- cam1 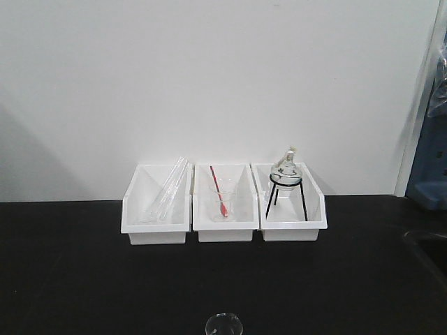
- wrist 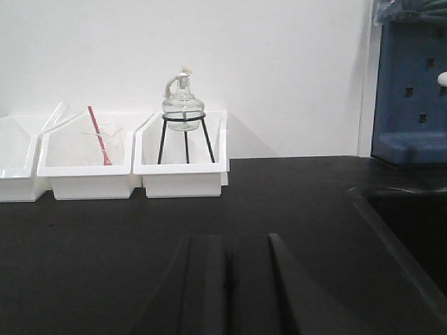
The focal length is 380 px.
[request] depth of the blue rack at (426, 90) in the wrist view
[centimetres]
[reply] Approximately 76.7 centimetres.
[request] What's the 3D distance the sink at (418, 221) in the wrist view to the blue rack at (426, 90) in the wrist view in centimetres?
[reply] Approximately 34.5 centimetres.
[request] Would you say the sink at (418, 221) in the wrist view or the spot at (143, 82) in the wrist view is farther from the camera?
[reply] The spot at (143, 82) in the wrist view.
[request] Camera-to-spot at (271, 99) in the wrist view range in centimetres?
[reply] Approximately 81.0 centimetres.
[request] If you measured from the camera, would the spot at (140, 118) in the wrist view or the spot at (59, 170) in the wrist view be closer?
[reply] The spot at (59, 170) in the wrist view.
